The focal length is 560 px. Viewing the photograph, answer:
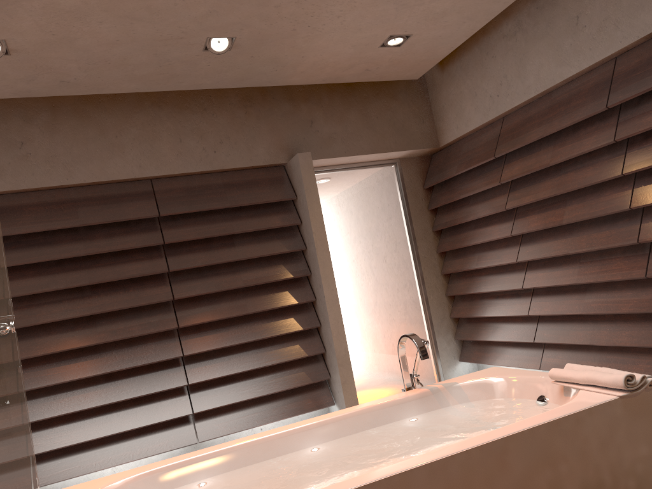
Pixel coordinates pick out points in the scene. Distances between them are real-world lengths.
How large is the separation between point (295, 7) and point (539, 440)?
2.36 metres

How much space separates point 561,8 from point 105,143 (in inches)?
118

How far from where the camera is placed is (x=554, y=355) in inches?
151

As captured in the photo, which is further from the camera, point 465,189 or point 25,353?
point 465,189

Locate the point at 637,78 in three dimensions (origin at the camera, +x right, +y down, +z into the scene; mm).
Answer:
(1632, -870, 2962)

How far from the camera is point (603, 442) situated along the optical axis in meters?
1.82

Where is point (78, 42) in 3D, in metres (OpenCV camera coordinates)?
(-1.27, -1.03, 2.90)

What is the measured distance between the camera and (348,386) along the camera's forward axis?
390 centimetres

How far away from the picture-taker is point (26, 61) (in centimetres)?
298

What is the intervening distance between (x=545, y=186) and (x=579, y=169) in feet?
0.93

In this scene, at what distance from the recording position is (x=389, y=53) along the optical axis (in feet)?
12.5

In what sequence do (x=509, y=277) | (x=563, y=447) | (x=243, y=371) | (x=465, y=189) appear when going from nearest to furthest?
(x=563, y=447) < (x=243, y=371) < (x=509, y=277) < (x=465, y=189)

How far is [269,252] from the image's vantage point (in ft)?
13.2

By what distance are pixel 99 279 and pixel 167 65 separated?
140 centimetres

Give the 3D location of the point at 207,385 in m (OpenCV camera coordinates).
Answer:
(-0.80, 0.95, 3.81)

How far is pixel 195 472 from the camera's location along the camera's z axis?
6.96 feet

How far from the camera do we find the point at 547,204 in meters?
3.72

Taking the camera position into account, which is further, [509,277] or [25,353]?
[509,277]

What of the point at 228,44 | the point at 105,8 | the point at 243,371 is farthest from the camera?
the point at 243,371

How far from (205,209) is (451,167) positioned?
2.00m

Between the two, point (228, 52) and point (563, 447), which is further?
point (228, 52)

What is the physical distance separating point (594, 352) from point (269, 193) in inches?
94.5

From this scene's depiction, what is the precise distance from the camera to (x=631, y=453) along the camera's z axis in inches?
73.1
